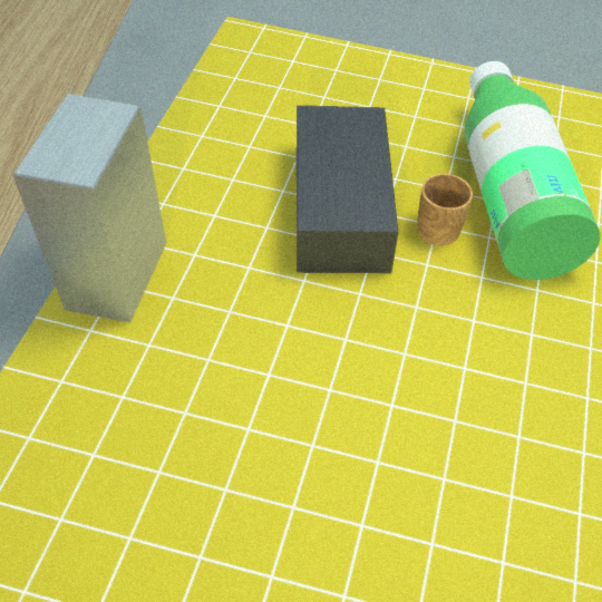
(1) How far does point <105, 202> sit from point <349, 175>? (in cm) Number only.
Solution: 16
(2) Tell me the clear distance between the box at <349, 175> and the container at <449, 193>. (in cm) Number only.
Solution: 2
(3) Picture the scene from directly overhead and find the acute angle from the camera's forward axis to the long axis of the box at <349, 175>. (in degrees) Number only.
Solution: 1
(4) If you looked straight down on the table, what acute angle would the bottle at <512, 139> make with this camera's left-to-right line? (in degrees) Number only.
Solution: 86
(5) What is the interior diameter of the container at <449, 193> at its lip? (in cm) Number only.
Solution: 3
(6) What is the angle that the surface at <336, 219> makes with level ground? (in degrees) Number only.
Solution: 0
